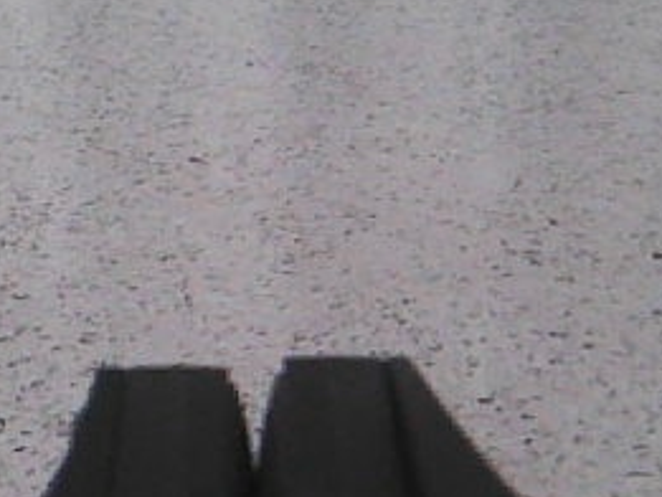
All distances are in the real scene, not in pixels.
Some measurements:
As the crow flies, the point at 199,148 to the point at 158,232 is 5 cm.
Taking depth into account, the point at 82,353 and the point at 478,318 are 9 cm apart.
Comparing the point at 655,13 and the point at 455,305, the smaller distance from the camera belongs to the point at 455,305.
Relative to the camera, the point at 158,232 sits at a depth of 32 cm.
The point at 82,353 has a depth from the camera of 28 cm.
Measured from the camera, the point at 199,148 is 36 cm away.
Seen from the camera, the point at 485,117 lies at a depth of 38 cm.
